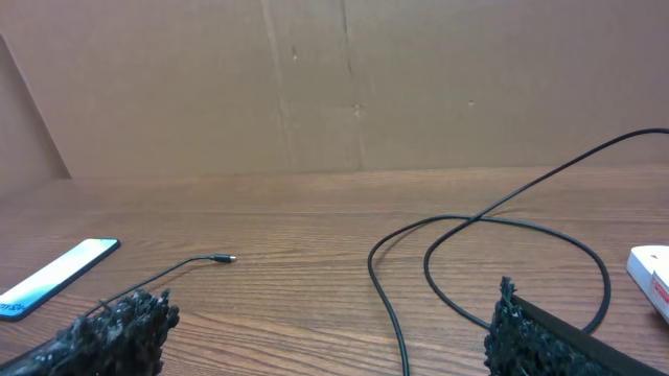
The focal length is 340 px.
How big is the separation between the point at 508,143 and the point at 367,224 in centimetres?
28.3

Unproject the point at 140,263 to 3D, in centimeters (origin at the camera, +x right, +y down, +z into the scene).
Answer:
(-27.1, 11.0, 47.8)

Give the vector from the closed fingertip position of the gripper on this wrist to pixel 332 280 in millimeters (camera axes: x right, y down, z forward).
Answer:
(2, 72, 290)

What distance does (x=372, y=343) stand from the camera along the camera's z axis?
302 millimetres

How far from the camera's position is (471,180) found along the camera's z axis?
1.809ft

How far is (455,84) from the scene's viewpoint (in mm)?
545

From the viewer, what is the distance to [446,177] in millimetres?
573

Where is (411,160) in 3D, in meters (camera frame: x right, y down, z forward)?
(0.146, -0.048, 0.621)

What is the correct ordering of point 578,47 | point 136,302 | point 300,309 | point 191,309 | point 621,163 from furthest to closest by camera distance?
1. point 621,163
2. point 578,47
3. point 191,309
4. point 300,309
5. point 136,302

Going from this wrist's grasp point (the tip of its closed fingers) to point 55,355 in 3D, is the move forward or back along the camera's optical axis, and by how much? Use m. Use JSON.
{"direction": "back", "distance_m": 0.036}

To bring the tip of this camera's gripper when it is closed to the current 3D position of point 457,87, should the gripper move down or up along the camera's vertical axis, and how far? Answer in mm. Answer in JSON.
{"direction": "up", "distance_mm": 195}

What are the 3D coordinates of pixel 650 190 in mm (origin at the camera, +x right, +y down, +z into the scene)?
(421, 6, 443)

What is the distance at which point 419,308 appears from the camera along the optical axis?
0.328 m

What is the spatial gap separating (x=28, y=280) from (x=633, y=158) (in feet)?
2.962

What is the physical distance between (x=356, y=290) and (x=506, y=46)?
0.420m

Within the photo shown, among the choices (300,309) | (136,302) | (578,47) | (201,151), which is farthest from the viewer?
(201,151)

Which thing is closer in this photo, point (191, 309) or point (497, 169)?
point (191, 309)

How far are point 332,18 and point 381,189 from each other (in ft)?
0.967

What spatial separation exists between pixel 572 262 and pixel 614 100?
297mm

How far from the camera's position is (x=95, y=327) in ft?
0.226

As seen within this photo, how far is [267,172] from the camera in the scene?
28.57 inches

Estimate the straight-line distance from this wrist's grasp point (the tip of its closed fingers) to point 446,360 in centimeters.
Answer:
23.0

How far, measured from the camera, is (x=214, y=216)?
1.887 feet

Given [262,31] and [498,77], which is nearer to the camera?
[498,77]

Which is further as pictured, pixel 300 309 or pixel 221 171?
pixel 221 171

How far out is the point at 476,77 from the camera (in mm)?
532

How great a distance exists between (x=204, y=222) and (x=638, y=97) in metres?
0.681
